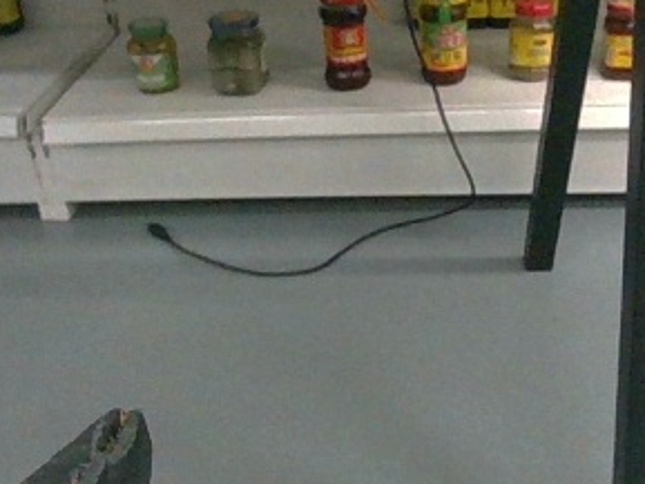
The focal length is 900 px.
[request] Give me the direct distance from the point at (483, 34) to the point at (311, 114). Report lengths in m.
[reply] Approximately 0.402 metres.
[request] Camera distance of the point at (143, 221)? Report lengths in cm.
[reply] Approximately 132.6 centimetres.
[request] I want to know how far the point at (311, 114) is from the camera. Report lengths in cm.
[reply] Approximately 120.1 centimetres.
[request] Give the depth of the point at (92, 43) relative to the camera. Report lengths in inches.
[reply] Approximately 58.9 inches.
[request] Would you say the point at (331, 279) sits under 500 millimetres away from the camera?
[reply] No.
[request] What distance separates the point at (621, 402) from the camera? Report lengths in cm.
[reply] Approximately 64.6 centimetres.
